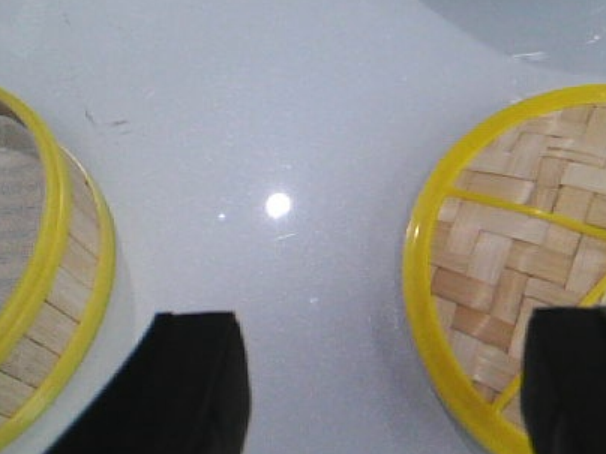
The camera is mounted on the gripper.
the point at column 333, row 324 camera distance: 38.8 cm
the point at column 164, row 104 depth: 47.5 cm
viewer distance to the point at column 198, row 107: 46.9 cm
est. distance the point at column 27, row 408 to the point at column 210, row 69: 22.5 cm
the point at column 564, row 316 / the point at column 198, row 107 distance: 39.0 cm
nearest to cam (the point at column 564, row 316|the point at column 132, row 68): the point at column 564, row 316
far object the point at column 27, row 408 vs the point at column 210, row 69: the point at column 210, row 69
true distance the point at column 164, row 104 to the point at column 132, row 68: 4.1 cm
